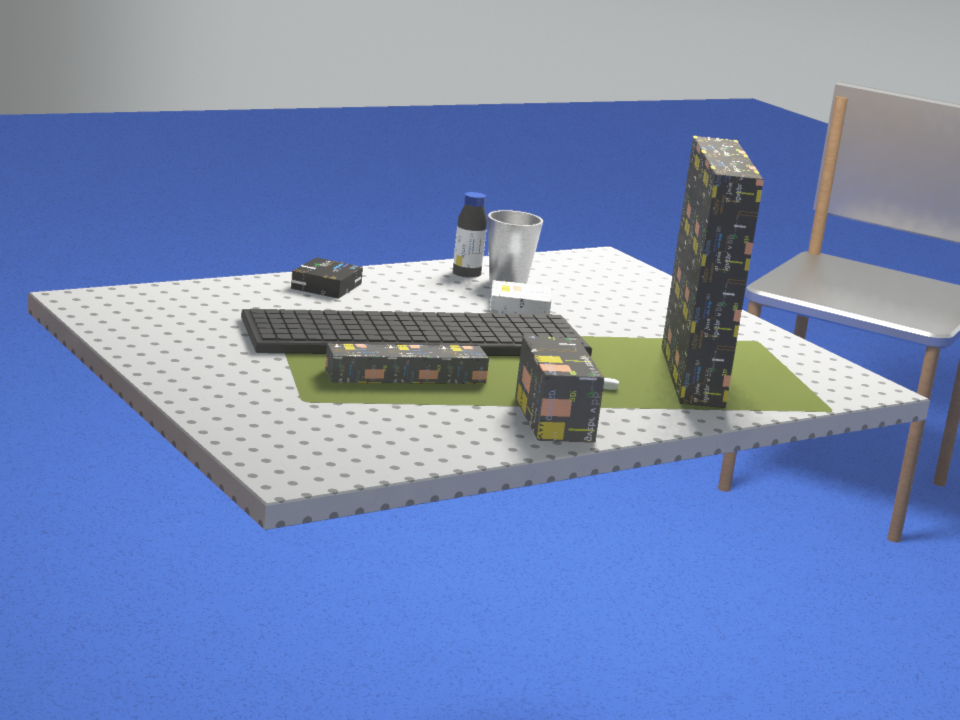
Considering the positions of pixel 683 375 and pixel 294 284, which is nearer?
pixel 683 375

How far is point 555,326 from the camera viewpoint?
2.315 m

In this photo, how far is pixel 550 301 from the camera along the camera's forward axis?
2.377 metres

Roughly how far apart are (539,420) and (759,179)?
38.6 centimetres

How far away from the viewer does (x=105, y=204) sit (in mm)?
5419

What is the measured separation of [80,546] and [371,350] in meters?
1.343

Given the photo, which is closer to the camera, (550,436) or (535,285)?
(550,436)

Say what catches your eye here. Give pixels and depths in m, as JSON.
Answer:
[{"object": "box", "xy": [710, 270], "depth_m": 2.072}]

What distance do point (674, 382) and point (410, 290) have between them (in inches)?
17.51

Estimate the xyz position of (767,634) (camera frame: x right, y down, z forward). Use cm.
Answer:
(52.5, 50.1, 320.0)

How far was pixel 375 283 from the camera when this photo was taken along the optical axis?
2.456m

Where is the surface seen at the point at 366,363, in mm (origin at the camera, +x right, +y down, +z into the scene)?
(-134, 4, 2071)

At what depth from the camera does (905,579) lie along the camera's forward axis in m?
3.485

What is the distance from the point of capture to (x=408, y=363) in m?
2.085

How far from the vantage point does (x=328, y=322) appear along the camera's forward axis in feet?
7.318

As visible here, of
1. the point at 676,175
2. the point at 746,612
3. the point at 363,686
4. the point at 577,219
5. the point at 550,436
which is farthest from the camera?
the point at 676,175

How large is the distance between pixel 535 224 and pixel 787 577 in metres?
1.259

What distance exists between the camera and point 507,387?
2.118 metres
